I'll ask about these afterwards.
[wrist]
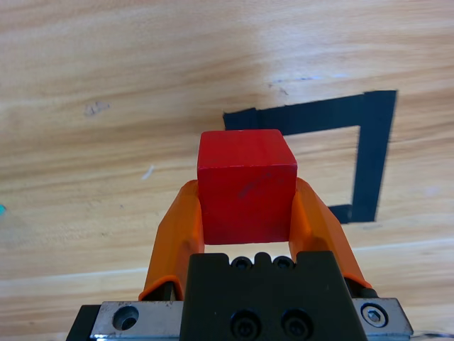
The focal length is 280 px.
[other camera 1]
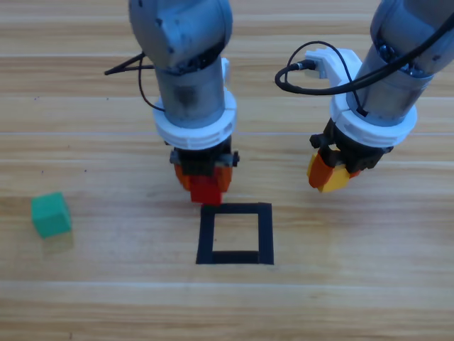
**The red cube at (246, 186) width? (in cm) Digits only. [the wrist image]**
3.9

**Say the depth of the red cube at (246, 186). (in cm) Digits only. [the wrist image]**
11.2

